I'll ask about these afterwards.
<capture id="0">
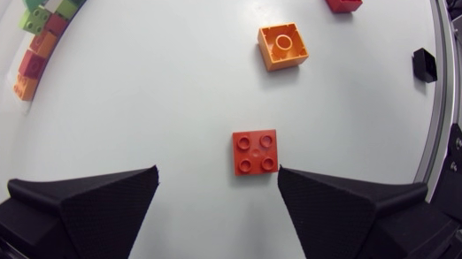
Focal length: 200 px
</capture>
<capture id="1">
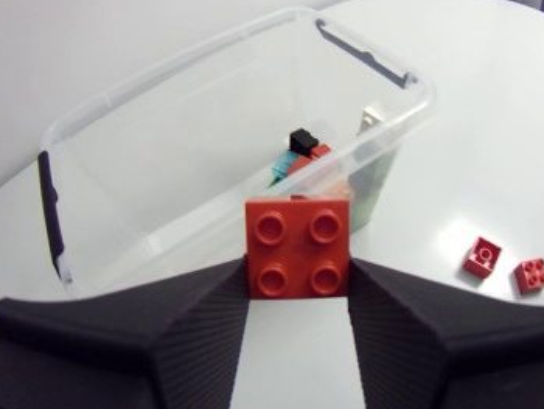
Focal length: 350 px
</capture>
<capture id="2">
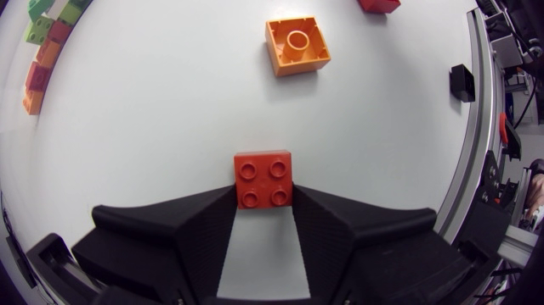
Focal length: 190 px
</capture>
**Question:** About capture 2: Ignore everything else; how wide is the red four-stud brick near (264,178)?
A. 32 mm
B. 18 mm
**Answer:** A

